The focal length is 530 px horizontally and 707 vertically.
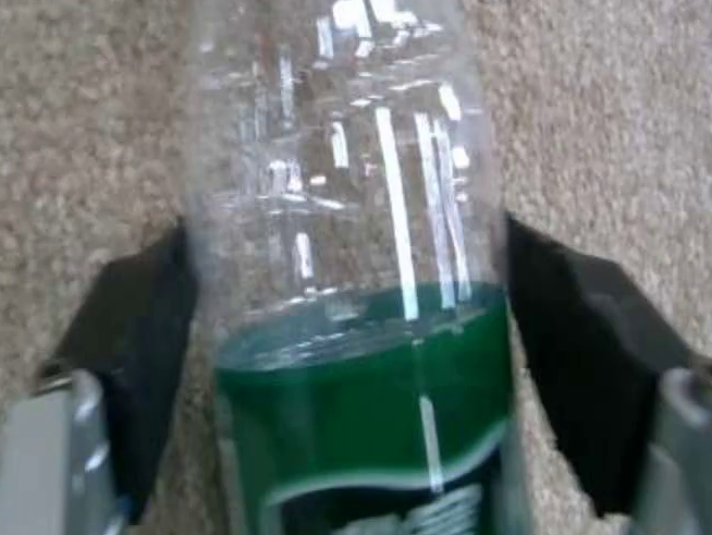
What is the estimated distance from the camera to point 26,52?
0.098 metres

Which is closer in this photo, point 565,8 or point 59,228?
point 59,228

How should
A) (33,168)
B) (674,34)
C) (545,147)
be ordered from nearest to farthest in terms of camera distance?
(33,168) → (545,147) → (674,34)

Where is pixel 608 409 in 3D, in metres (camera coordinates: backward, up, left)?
(-0.093, -0.018, -0.042)

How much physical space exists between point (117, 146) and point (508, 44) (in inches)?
4.35

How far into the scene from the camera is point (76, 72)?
0.103 m

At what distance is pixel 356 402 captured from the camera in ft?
0.289

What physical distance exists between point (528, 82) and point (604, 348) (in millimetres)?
85

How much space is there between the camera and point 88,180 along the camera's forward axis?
4.09 inches

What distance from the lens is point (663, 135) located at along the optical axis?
0.196 meters

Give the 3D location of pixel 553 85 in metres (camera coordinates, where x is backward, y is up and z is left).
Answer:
(-0.166, 0.042, -0.060)

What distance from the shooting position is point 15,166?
0.097 m

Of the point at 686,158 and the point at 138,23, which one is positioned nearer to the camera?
the point at 138,23

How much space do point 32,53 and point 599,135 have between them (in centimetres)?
16.3

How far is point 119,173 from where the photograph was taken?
10.7 centimetres

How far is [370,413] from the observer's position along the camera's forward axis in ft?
0.289

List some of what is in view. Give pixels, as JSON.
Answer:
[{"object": "green-labelled bottle", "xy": [352, 300]}]

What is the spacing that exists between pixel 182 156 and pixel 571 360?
8.5cm
